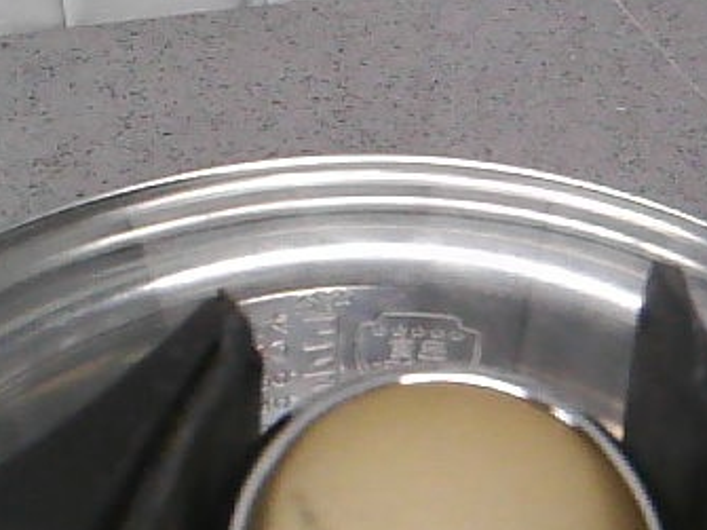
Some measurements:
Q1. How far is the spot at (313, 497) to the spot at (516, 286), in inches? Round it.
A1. That's roughly 5 in.

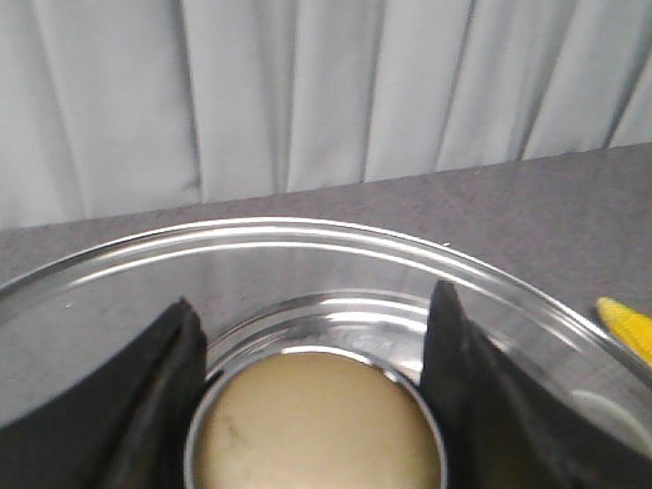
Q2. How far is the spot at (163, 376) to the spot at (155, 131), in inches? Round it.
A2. That's roughly 20 in.

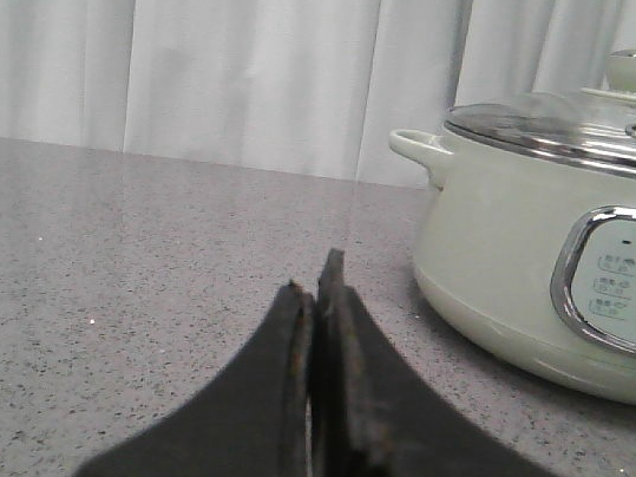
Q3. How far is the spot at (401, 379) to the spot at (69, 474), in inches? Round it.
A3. That's roughly 8 in.

